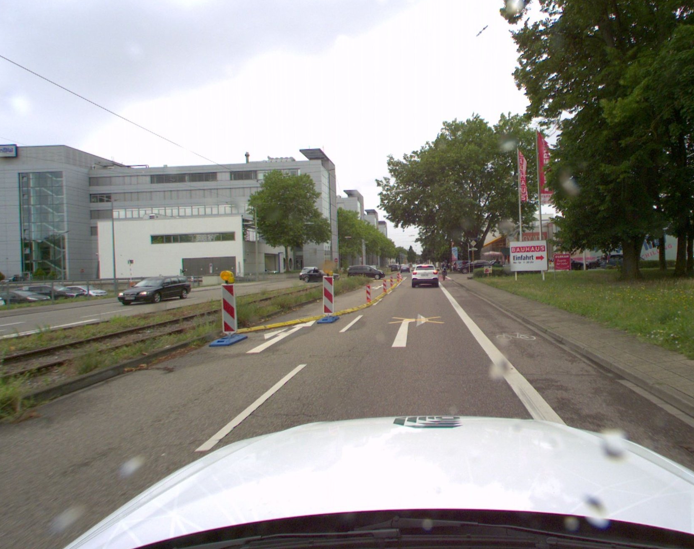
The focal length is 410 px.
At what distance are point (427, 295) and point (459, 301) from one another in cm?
366

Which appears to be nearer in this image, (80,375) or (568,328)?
(80,375)

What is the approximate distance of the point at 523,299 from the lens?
14012 mm

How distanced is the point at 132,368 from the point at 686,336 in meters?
8.87

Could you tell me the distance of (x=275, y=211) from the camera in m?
66.6

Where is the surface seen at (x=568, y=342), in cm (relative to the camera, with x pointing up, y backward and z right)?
(-123, -684, 403)

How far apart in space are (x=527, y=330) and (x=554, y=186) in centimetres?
2106

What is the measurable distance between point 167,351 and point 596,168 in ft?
65.5

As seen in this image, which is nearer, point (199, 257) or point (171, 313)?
point (171, 313)

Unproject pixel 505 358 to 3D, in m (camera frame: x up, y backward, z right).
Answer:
(-1.33, -6.18, 2.54)

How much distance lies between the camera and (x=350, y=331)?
979 cm

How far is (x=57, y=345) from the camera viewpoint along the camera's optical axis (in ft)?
37.4

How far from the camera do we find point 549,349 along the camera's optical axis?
6.48 m

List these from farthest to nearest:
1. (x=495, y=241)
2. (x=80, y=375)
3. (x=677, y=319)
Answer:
(x=495, y=241) > (x=80, y=375) > (x=677, y=319)

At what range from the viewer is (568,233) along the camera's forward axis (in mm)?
18843

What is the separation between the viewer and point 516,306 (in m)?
12.4

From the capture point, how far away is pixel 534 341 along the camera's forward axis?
7339 mm

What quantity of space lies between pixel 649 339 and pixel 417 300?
11210mm

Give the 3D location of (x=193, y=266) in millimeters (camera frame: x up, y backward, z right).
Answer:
(1396, -71103, -23789)

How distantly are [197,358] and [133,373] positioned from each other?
1034 mm

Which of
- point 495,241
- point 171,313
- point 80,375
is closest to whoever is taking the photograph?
point 80,375

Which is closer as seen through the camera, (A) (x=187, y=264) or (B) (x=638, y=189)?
(B) (x=638, y=189)

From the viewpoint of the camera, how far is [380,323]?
423 inches
